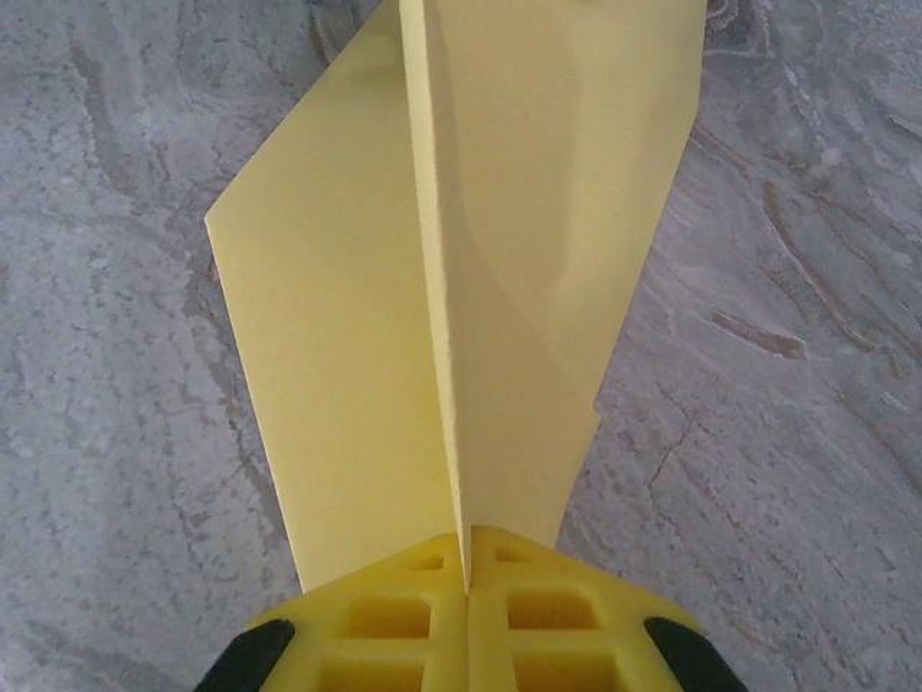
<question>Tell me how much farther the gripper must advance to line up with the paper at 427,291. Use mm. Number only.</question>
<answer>50</answer>
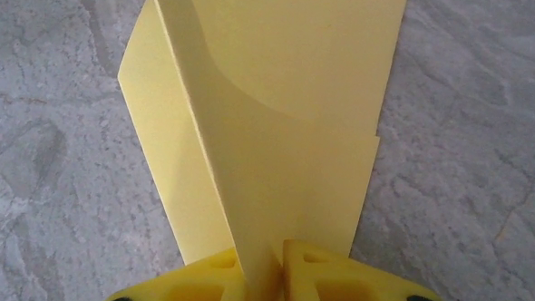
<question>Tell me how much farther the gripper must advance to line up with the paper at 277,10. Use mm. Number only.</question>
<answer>53</answer>
